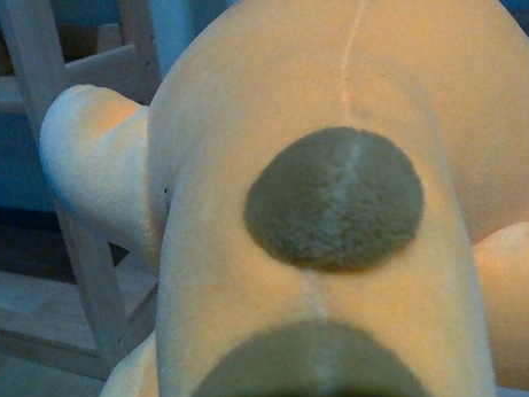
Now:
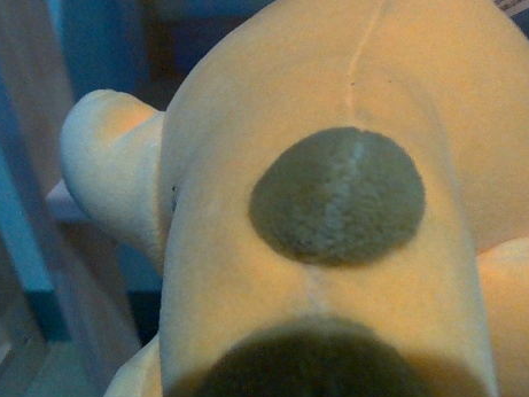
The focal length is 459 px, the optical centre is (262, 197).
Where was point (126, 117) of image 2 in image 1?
moved
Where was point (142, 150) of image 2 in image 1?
moved
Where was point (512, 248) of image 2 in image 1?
moved
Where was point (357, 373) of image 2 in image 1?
on the gripper
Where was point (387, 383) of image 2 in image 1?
on the gripper
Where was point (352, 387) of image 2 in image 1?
on the gripper
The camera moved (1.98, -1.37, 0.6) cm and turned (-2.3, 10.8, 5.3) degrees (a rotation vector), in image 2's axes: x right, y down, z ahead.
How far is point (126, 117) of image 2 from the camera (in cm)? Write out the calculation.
Match in image 1: it moved, so can't triangulate
Depth by eye ≈ 13.2 cm
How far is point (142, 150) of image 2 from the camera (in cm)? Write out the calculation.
Match in image 1: it moved, so can't triangulate
Depth by eye ≈ 11.8 cm
